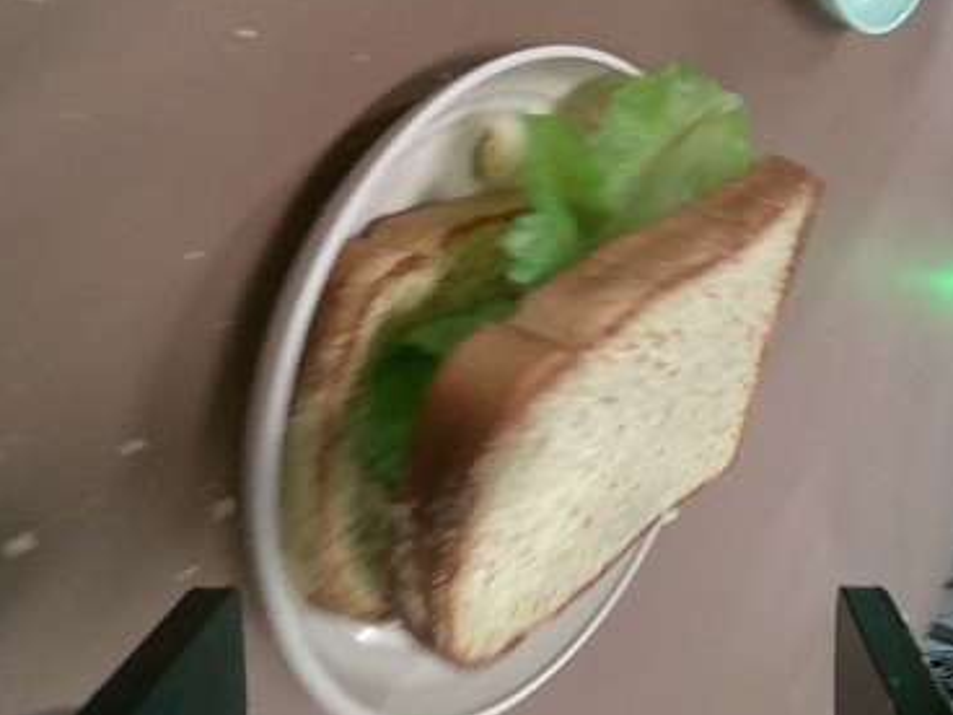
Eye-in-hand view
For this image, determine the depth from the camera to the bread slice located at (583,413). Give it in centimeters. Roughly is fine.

~23 centimeters

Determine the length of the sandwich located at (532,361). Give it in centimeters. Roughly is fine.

~17 centimeters

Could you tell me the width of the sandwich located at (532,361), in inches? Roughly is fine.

~5 inches

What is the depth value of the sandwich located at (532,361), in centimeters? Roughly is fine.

~22 centimeters

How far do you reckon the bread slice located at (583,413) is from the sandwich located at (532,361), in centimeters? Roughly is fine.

~2 centimeters

